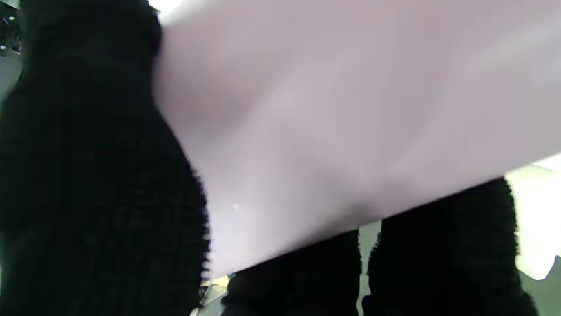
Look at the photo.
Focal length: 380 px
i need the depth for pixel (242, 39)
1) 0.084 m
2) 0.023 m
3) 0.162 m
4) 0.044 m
1)

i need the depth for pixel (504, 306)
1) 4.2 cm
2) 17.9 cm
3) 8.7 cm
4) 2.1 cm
3)

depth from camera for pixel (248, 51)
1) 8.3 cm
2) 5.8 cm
1)

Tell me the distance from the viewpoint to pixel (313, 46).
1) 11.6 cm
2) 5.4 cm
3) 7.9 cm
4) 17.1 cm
3)

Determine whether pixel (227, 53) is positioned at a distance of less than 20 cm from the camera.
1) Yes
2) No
1)

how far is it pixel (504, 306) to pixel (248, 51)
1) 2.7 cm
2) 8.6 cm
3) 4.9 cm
2)

